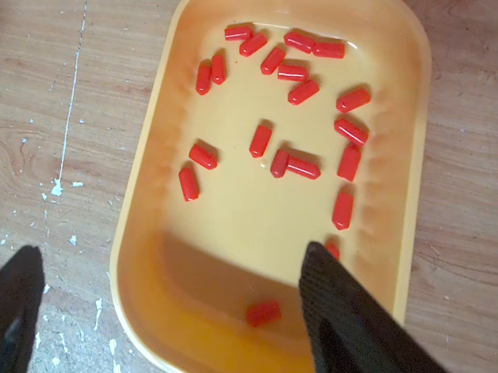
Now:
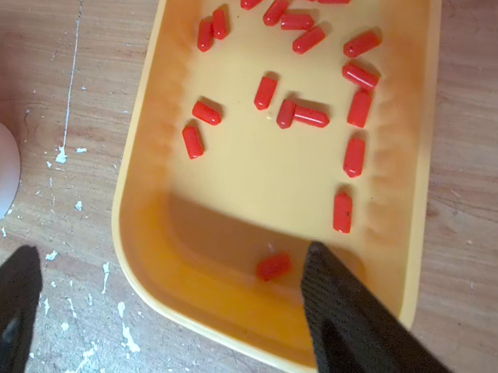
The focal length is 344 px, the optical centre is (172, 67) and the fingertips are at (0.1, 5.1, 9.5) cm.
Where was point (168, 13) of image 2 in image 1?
[172, 56]
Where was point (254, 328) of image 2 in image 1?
out of view
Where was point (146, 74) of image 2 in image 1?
[151, 114]
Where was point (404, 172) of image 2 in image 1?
[390, 227]
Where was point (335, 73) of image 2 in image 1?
[327, 126]
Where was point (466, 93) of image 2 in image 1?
[448, 154]
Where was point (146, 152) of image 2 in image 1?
[145, 191]
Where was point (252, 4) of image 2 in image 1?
[251, 51]
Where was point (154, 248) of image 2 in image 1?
[147, 289]
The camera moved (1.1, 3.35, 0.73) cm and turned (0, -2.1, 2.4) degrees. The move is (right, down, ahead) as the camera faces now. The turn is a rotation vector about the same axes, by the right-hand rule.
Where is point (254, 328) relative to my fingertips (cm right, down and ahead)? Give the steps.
In image 1: out of view, so can't triangulate
Depth: about 20.4 cm
Right of the camera: about 4.9 cm
Down from the camera: about 14.5 cm
Offset = (right, down, depth) - fingertips = (4.9, 14.5, 20.4) - (0.1, 5.1, 9.5) = (4.8, 9.4, 10.9) cm
Is that point where the fingertips would close? no
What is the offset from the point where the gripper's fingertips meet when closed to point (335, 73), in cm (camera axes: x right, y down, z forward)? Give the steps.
In image 1: (327, 126)
Lens distortion: small, but non-square pixels can throw off triangulation
Depth: about 25.9 cm
Right of the camera = (x - centre x) * depth / focal length = (335 - 172) * 25.9 / 344 = 12.3 cm
Down from the camera = (y - centre y) * depth / focal length = (73 - 67) * 25.9 / 344 = 0.5 cm
Offset = (right, down, depth) - fingertips = (12.3, 0.5, 25.9) - (0.1, 5.1, 9.5) = (12.2, -4.6, 16.4) cm
Is that point where the fingertips would close? no
